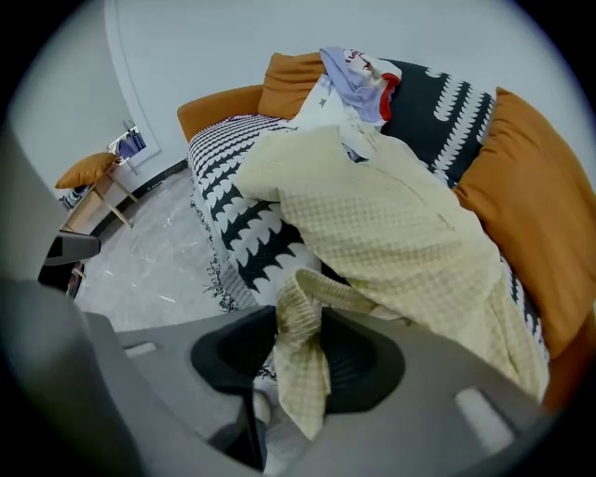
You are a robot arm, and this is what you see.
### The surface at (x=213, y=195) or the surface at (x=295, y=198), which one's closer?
the surface at (x=295, y=198)

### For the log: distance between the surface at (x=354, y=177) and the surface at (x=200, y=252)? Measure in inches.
26.5 in

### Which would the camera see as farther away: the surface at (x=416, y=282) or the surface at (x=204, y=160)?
the surface at (x=204, y=160)

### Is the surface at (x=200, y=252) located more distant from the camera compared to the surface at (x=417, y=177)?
yes

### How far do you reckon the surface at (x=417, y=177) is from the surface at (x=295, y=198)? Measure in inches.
8.2 in

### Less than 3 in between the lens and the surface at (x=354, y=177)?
no

